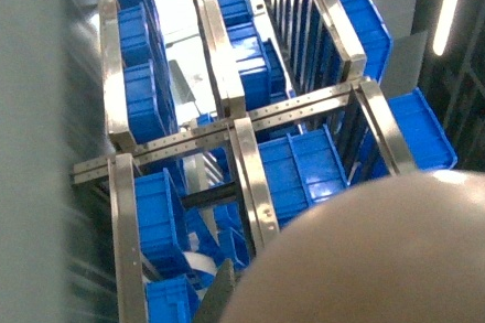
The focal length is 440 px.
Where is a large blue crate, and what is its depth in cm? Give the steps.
Position in the image: (304, 170)
Opposite edges: (269, 186), (341, 163)
Size in pixels = √((341 − 269)² + (186 − 163)²) = 76 px
True size ≈ 30.6 cm
Depth = focal length × true size / size in pixels = 440 × 30.6 / 76 = 177.2 cm
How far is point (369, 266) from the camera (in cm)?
6.7
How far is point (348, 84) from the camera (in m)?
2.030
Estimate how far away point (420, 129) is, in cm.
179.8
